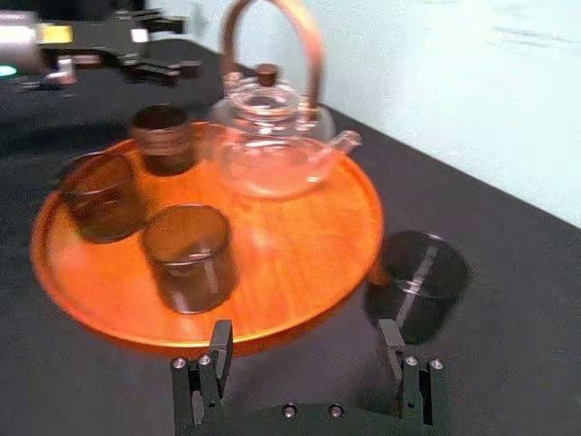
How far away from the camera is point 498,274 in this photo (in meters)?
0.324

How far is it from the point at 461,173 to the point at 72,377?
451mm

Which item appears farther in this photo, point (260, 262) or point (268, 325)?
point (260, 262)

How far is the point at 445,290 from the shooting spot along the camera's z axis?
28.4 cm

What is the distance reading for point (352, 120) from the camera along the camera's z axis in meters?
0.554

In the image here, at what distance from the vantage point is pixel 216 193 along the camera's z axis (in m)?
0.395

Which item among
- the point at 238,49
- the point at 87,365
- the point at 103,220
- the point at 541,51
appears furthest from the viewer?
the point at 238,49

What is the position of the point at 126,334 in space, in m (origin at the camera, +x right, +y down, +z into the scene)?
(-0.114, 0.076, 0.243)

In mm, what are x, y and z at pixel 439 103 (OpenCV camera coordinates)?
(187, -153, 452)

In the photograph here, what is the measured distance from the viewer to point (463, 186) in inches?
16.88

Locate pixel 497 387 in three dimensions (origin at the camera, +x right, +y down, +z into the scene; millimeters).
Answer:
(142, 114, 245)

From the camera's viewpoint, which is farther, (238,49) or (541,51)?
(238,49)

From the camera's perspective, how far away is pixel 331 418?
0.119 metres

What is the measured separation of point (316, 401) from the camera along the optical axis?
23.5cm

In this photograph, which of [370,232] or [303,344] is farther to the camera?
[370,232]

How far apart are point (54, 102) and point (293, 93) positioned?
1.409ft

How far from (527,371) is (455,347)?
0.166 feet

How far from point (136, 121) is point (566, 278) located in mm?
463

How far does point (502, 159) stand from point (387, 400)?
1.074 ft

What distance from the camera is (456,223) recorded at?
0.375 metres

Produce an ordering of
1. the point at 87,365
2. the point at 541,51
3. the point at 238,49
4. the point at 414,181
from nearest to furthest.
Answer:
the point at 87,365 → the point at 541,51 → the point at 414,181 → the point at 238,49

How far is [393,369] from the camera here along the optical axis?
152 millimetres

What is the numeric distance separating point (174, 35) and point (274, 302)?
0.862m
